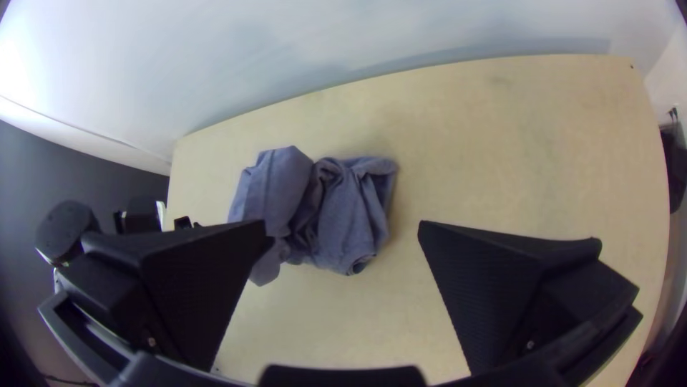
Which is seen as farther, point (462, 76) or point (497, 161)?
point (462, 76)

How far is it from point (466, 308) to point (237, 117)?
574 mm

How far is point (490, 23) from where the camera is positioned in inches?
11.09

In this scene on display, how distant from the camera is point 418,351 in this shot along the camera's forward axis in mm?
249

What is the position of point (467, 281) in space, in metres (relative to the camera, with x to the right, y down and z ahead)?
(0.040, 0.038, 0.066)

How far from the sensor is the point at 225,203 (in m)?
0.486

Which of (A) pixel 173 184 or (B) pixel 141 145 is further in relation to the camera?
(B) pixel 141 145

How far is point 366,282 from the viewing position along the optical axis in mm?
310

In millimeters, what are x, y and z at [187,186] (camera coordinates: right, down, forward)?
(-440, 63, 591)

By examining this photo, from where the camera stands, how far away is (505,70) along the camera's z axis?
0.908 feet

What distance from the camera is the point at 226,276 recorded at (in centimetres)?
7.1

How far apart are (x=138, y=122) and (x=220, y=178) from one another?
0.421 metres

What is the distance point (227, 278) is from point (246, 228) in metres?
0.021

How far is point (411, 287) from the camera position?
280 millimetres

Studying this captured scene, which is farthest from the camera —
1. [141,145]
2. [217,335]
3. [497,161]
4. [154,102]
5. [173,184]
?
[141,145]

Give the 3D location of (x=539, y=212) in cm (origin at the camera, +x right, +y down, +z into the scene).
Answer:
(23.8, 5.8, 22.4)

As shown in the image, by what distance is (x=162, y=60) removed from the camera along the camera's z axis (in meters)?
0.348

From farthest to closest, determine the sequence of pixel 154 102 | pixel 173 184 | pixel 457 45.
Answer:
pixel 173 184 > pixel 154 102 > pixel 457 45

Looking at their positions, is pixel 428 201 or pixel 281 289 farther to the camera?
pixel 281 289

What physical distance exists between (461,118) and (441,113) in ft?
0.096

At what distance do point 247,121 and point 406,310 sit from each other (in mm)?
473

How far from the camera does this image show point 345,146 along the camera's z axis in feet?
1.230

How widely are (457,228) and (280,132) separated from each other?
0.410m
